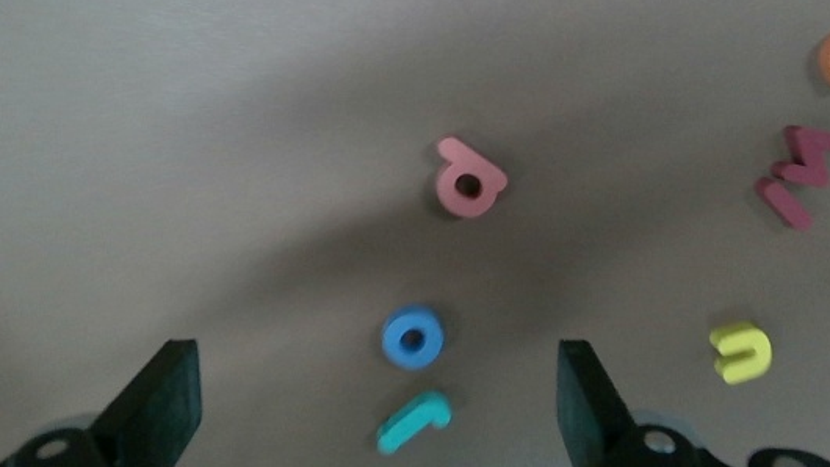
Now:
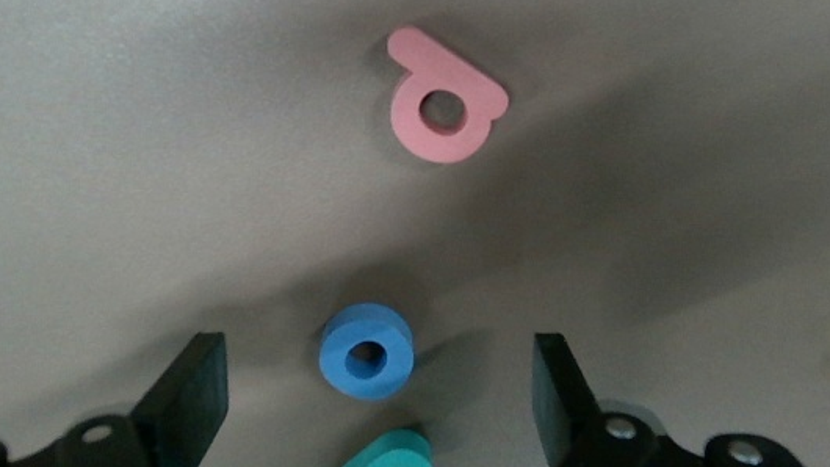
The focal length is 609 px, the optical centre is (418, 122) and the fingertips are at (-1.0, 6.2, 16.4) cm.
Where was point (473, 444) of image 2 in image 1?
[478, 403]
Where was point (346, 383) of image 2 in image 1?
[398, 357]
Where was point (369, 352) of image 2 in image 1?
[413, 337]
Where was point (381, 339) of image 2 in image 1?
[422, 329]
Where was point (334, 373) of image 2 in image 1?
[391, 350]
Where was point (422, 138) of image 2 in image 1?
[454, 201]
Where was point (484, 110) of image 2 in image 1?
[493, 186]
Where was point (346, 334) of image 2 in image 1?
[401, 324]
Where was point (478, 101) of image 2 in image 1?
[489, 180]
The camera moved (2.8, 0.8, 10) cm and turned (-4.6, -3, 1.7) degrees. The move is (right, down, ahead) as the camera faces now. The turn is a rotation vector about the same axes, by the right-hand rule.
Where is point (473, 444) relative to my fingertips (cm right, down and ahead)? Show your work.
Match in image 1: (478, 403)
Lens distortion: small
Corrected for the turn = (478, 403) rotated by (4.6, 3, -1.7) degrees = (515, 345)
Disparity in y = 345 − 444 = -99 px
Pixels from centre = 345 − 122 = 223 px
Depth = (focal length × move down − pixels from centre × move ahead) ÷ disparity = (609 × 0.8 − 223 × 10) ÷ (-99) = (487.2 − 2230) ÷ (-99) = -1742.8 ÷ (-99) = 17.6 cm
Right of the camera = (x − centre x) × depth ÷ focal length = (473 − 418) × 17.6 ÷ 609 = 1.6 cm
Down from the camera = (y − centre y) × depth ÷ focal length = (444 − 122) × 17.6 ÷ 609 = 9.3 cm
From the fingertips = (right, down, depth) − fingertips = (1.6, 9.3, 17.6) − (-1.0, 6.2, 16.4) = (2.6, 3.1, 1.2) cm
Between the fingers? no
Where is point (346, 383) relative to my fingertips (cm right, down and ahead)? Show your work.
Match in image 1: (398, 357)
Lens distortion: small
Corrected for the turn = (398, 357) rotated by (4.6, 3, -1.7) degrees = (436, 302)
Disparity in x = 436 − 346 = 90 px
Pixels from centre = 436 − 418 = 18 px
Depth = (focal length × move right − pixels from centre × move ahead) ÷ disparity = (609 × 2.8 − 18 × 10) ÷ 90 = (1705.2 − 180) ÷ 90 = 1525.2 ÷ 90 = 16.9 cm
Right of the camera = (x − centre x) × depth ÷ focal length = (346 − 418) × 16.9 ÷ 609 = -2.0 cm
Down from the camera = (y − centre y) × depth ÷ focal length = (383 − 122) × 16.9 ÷ 609 = 7.2 cm
From the fingertips = (right, down, depth) − fingertips = (-2.0, 7.2, 16.9) − (-1.0, 6.2, 16.4) = (-1.0, 1.0, 0.5) cm
Between the fingers? maybe
